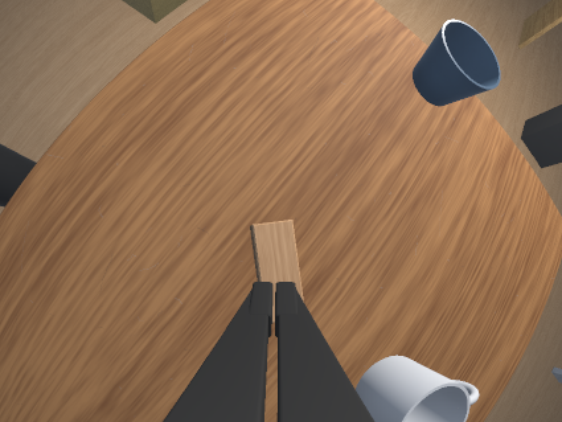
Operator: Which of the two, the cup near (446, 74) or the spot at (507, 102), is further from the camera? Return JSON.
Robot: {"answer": "spot at (507, 102)"}
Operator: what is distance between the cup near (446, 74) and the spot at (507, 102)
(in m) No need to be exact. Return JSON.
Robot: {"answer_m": 1.78}
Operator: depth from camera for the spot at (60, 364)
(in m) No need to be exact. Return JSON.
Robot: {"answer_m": 0.21}
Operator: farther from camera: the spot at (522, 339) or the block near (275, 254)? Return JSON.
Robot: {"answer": "spot at (522, 339)"}
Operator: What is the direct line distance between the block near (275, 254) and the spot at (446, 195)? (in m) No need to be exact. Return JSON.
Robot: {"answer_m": 0.20}
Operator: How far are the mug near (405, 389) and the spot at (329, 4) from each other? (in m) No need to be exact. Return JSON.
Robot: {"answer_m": 0.40}
